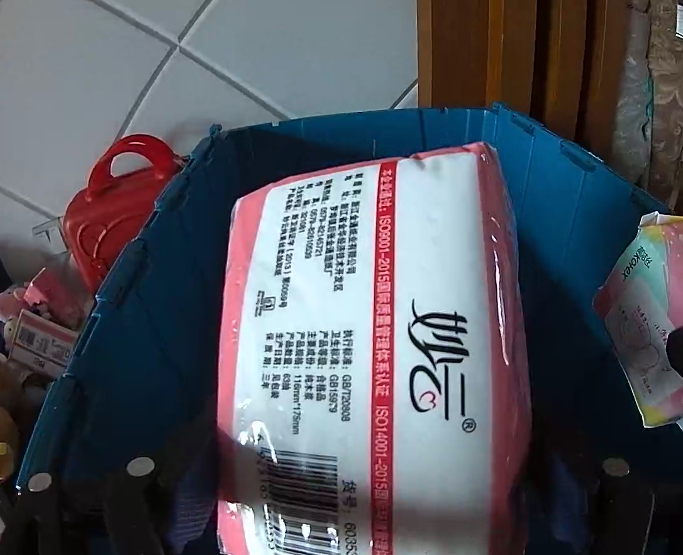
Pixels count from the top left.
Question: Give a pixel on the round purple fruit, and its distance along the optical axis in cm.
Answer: I don't see the round purple fruit anywhere in the frame.

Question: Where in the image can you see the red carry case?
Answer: (117,211)

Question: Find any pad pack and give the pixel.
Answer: (678,312)

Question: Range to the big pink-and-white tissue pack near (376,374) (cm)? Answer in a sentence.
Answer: It's about 7.7 cm away.

